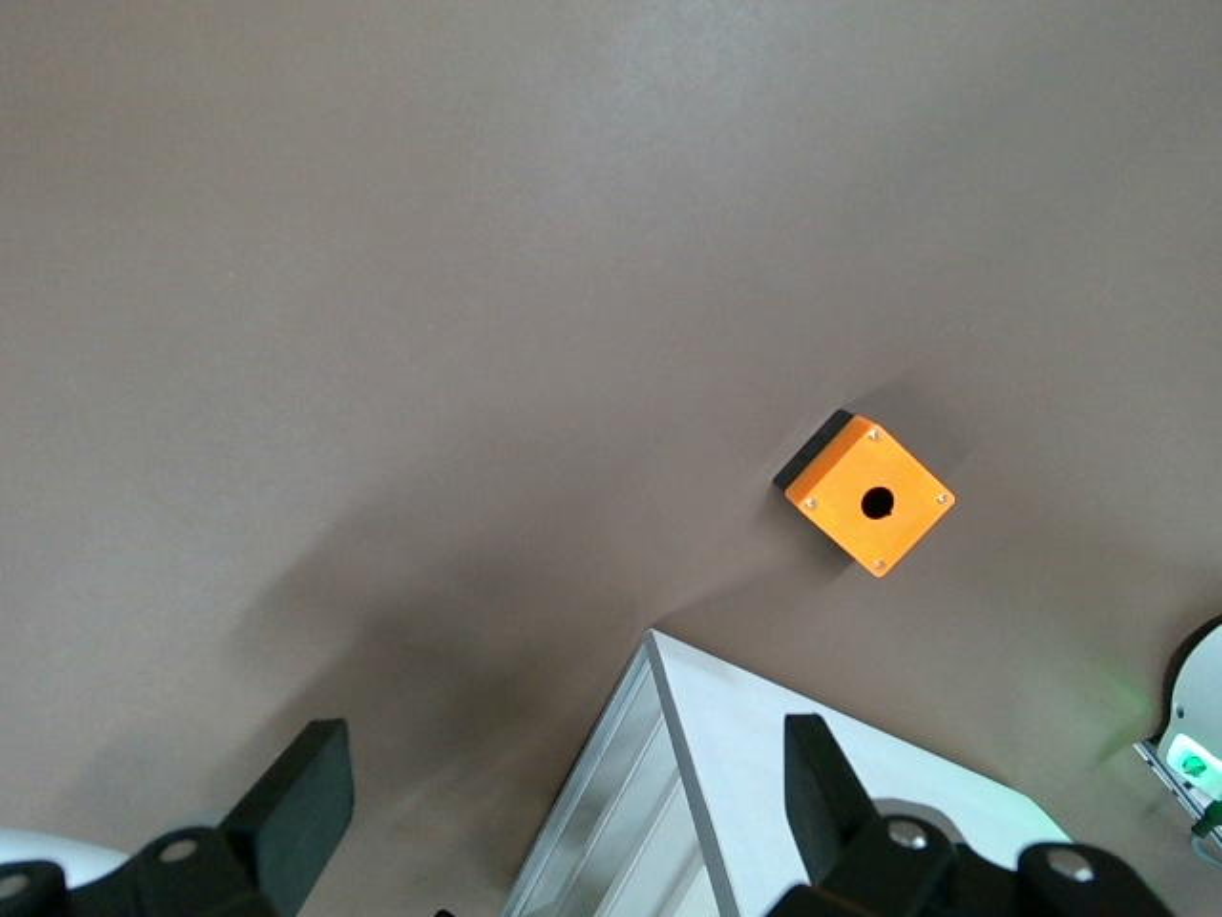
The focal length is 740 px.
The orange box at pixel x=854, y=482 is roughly 95 mm across.
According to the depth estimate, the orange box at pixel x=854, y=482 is 463 mm from the camera.
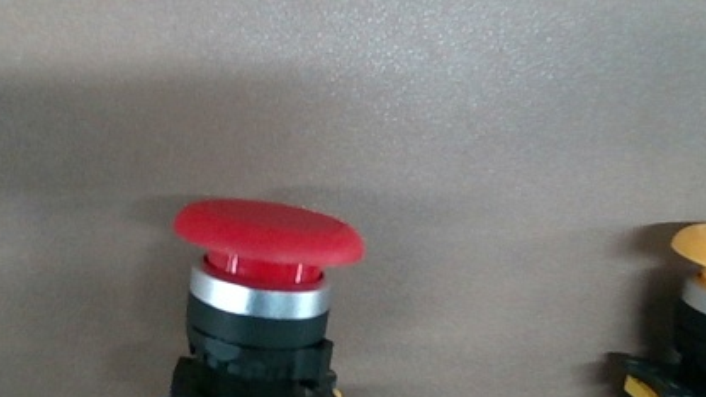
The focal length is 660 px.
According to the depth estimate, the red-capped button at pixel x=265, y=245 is 125 mm from the camera.
